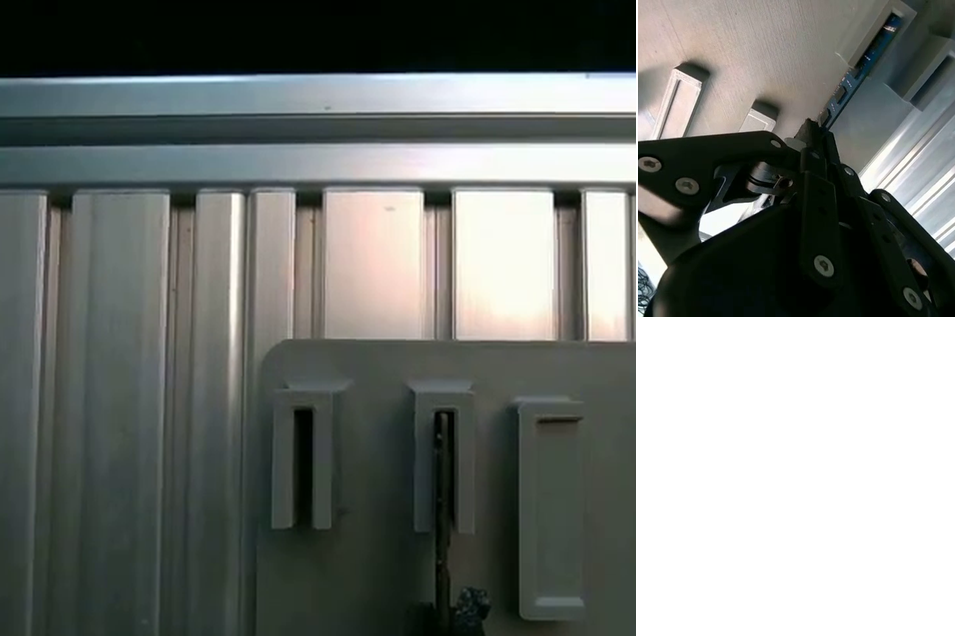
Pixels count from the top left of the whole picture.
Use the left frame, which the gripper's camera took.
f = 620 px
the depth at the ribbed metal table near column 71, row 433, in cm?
19.2

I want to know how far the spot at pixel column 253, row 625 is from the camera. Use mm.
181

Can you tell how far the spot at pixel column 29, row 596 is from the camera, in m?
0.189

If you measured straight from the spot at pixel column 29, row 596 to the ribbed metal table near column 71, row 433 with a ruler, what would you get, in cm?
5.0

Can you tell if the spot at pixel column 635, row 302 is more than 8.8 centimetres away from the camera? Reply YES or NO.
YES.

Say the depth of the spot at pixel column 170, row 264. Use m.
0.195

